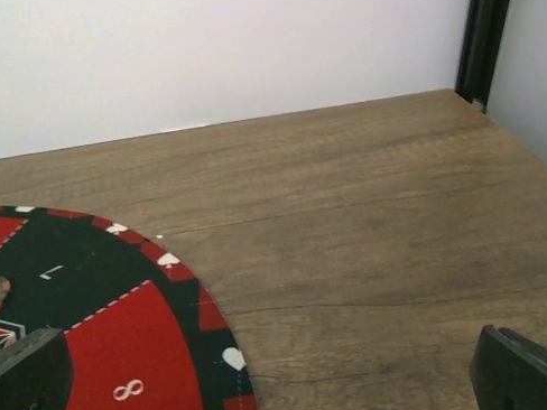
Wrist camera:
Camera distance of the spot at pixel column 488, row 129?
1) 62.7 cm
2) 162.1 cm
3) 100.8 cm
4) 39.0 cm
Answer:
4
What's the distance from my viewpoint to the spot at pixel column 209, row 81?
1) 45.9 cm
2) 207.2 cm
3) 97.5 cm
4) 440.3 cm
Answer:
1
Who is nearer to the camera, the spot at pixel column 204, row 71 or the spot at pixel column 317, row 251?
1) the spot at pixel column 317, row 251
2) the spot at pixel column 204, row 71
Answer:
1
